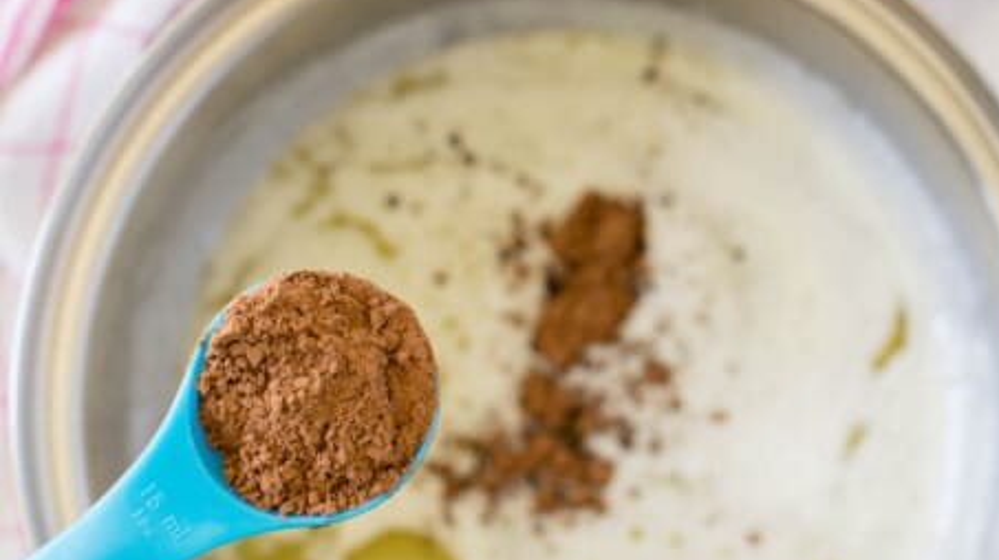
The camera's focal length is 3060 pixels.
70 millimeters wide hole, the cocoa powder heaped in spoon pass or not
Yep
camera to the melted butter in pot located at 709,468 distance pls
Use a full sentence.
Seen from the camera, the melted butter in pot located at 709,468 lies at a depth of 638 millimeters.
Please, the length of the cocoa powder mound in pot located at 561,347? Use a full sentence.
The longest side of the cocoa powder mound in pot located at 561,347 is approximately 67 millimeters.
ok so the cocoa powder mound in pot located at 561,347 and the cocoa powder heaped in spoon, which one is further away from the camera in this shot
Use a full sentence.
Of the cocoa powder mound in pot located at 561,347 and the cocoa powder heaped in spoon, the one with the larger depth is the cocoa powder mound in pot.
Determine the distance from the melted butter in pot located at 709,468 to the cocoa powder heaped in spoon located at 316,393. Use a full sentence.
The 3D distance between the melted butter in pot located at 709,468 and the cocoa powder heaped in spoon located at 316,393 comes to 136 millimeters.
